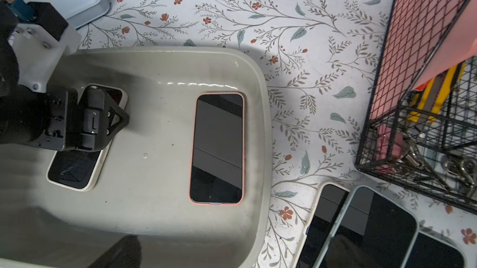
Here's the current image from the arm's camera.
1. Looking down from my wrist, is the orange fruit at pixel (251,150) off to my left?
not in frame
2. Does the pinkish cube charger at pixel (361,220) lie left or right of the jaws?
pinkish cube charger not visible
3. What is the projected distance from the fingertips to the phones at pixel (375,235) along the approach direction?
3.7 inches
